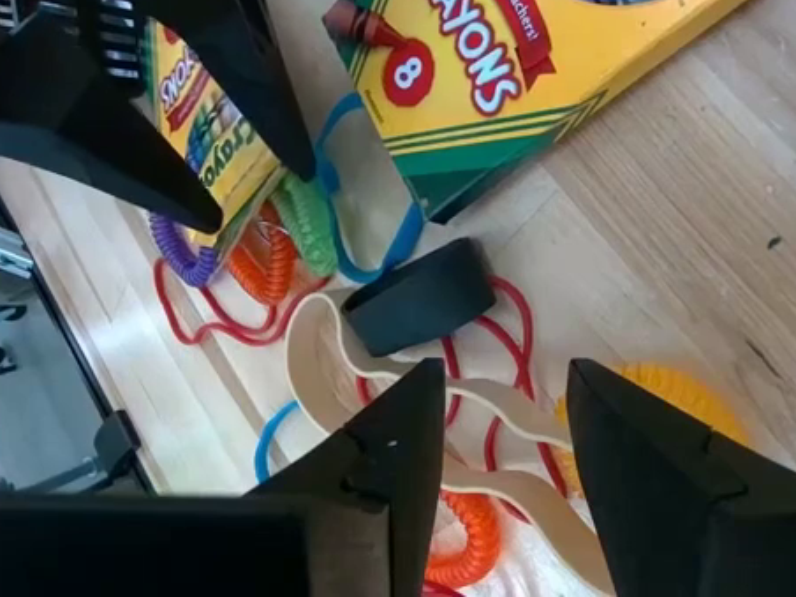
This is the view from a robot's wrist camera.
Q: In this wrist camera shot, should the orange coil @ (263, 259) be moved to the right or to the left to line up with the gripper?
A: right
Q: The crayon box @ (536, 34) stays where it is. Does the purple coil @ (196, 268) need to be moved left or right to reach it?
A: right
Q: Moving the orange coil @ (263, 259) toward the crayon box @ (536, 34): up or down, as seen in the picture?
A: up
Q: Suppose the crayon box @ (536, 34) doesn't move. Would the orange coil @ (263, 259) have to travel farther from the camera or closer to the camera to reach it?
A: closer
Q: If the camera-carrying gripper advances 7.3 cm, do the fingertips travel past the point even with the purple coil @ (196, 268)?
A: nope
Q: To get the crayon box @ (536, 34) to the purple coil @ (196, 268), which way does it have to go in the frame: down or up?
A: down
